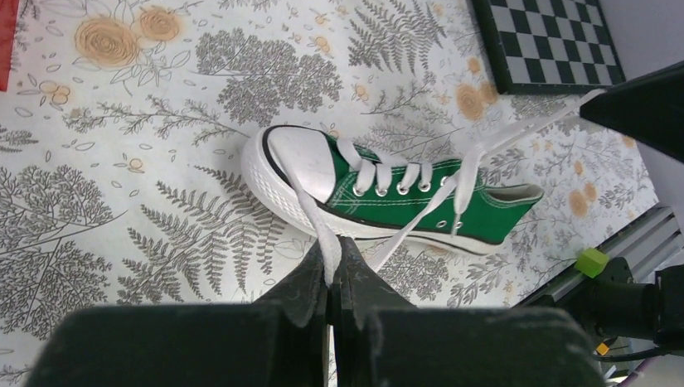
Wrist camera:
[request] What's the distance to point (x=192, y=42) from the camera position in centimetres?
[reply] 28.9 cm
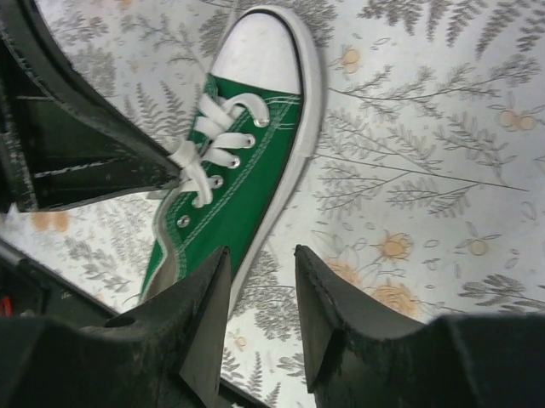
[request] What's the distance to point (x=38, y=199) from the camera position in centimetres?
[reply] 18.8 cm
